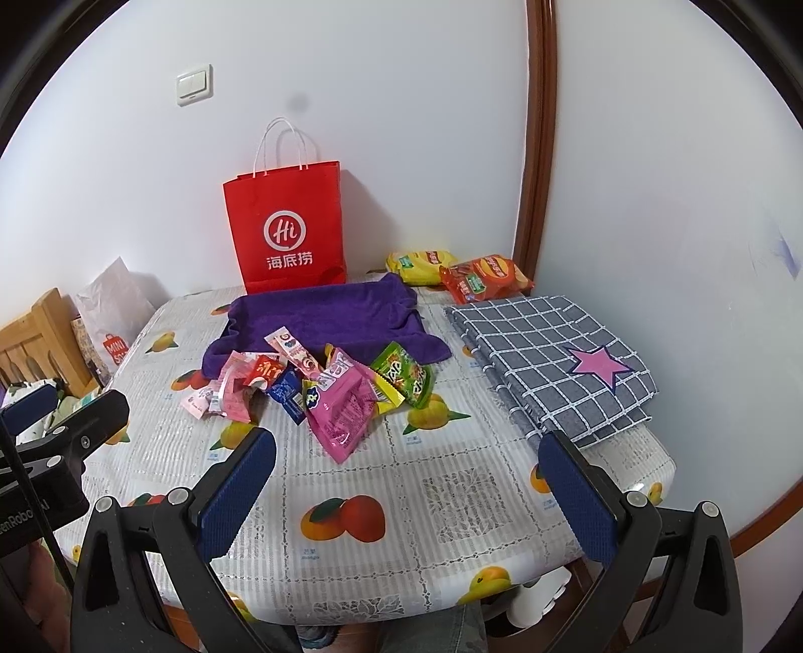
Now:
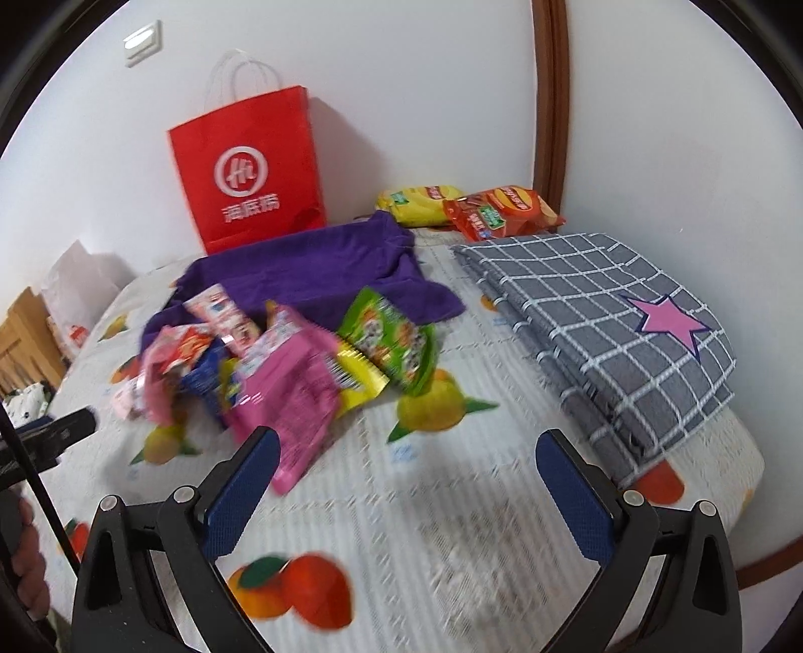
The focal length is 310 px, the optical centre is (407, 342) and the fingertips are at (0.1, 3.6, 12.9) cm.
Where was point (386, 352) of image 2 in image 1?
[402, 381]
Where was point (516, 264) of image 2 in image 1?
[489, 324]
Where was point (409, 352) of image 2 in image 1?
[416, 382]
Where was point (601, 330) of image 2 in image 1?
[541, 371]
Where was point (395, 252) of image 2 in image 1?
[405, 313]
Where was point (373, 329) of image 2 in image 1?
[395, 367]
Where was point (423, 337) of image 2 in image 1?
[424, 373]
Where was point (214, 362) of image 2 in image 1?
[290, 381]
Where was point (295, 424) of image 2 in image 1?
[349, 421]
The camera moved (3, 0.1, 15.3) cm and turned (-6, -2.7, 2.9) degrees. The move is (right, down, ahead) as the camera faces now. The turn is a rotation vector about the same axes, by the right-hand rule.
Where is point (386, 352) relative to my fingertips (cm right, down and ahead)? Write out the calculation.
In image 1: (402, 381)
Lens distortion: small
Without the rotation = (402, 381) rotated by (6, 2.7, -2.9) degrees = (418, 348)
Disparity in x = 418 - 386 = 32 px
Pixels from centre = 418 - 407 = 11 px
Depth = (focal length * move right - pixels from centre * move ahead) / disparity = (310 * 3 - 11 * 15.3) / 32 = (930 - 168.3) / 32 = 761.7 / 32 = 23.8 cm
Right of the camera = (x - centre x) * depth / focal length = (386 - 407) * 23.8 / 310 = -1.6 cm
Down from the camera = (y - centre y) * depth / focal length = (352 - 342) * 23.8 / 310 = 0.8 cm
From the fingertips = (right, down, depth) - fingertips = (-1.6, 0.8, 23.8) - (0.1, 3.6, 12.9) = (-1.7, -2.8, 10.9) cm
Between the fingers? no
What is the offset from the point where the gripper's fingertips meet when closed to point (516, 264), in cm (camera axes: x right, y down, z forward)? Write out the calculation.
In image 1: (489, 324)
Lens distortion: too large to triangulate
Depth by eye: about 33.2 cm
Right of the camera: about 12.5 cm
Down from the camera: about -8.9 cm
From the fingertips = (right, down, depth) - fingertips = (12.5, -8.9, 33.2) - (0.1, 3.6, 12.9) = (12.4, -12.5, 20.3) cm
Between the fingers? no
